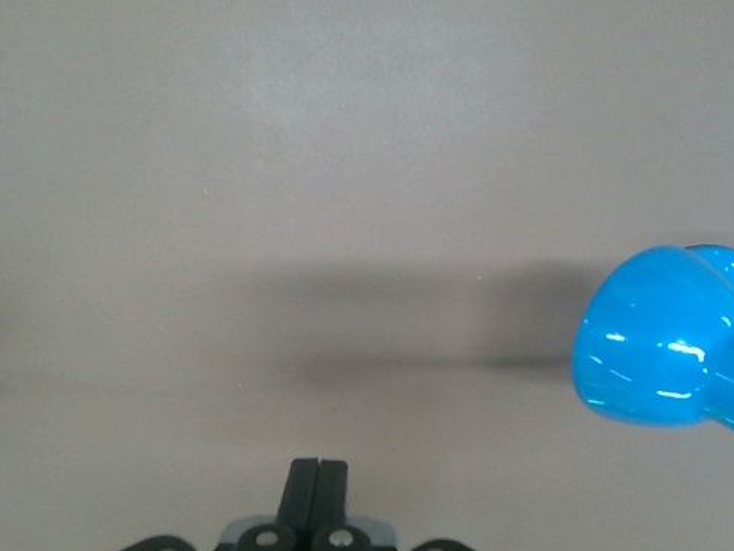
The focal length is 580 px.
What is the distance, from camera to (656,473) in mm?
591

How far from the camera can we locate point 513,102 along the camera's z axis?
1.709 feet

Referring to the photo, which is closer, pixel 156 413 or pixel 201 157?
pixel 201 157

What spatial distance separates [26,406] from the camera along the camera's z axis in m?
0.58

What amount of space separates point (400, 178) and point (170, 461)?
36.9 centimetres

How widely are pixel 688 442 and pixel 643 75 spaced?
363mm

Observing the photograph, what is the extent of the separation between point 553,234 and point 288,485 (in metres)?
0.46

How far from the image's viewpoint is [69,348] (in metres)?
0.57

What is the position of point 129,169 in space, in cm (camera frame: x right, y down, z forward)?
(-21.9, -9.7, 53.3)

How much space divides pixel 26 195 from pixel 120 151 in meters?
0.10

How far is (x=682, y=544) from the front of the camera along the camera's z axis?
0.61 m

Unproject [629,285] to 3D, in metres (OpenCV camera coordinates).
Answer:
(0.152, 0.006, 0.335)

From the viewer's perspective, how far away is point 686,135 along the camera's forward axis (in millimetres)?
526

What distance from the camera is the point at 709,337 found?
0.32 meters

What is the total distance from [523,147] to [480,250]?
10.1 cm

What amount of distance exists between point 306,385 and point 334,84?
0.939ft

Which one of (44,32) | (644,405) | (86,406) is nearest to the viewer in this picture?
(644,405)

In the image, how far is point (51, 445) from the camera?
23.05 inches

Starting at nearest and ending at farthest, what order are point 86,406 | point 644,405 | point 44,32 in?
point 644,405 → point 44,32 → point 86,406

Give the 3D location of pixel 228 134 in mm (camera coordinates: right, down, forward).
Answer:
(-126, -128, 526)

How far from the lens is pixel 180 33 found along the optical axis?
510mm

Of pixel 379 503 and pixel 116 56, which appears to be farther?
pixel 379 503
